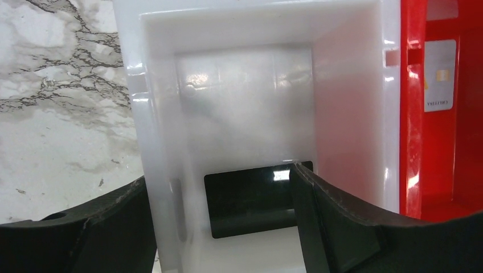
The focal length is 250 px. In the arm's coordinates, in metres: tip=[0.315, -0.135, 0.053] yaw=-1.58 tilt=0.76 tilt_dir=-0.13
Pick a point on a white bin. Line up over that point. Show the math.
White bin: pixel (263, 77)
Where the gripper would land: (228, 158)
Offset right in the image: about 0.026 m
Offset up in the image: about 0.060 m
Image right, in the arm's axes = (cos(yaw), sin(yaw)) = (cos(-1.58), sin(-1.58)) = (-0.009, -1.000)
Image up, in the arm's axes = (-sin(yaw), cos(yaw)) = (1.000, -0.009)
Move = offset right * image right + offset up * image up = 0.026 * (-0.009, -1.000) + 0.060 * (1.000, -0.009) = (0.060, -0.027) m
New position = tip + move = (0.315, -0.135) + (0.060, -0.027) = (0.375, -0.162) m
Length of the move = sqrt(0.060^2 + (-0.027)^2) = 0.066 m
Lined up before moving (within 0.02 m)? 0.066 >= 0.02, so no
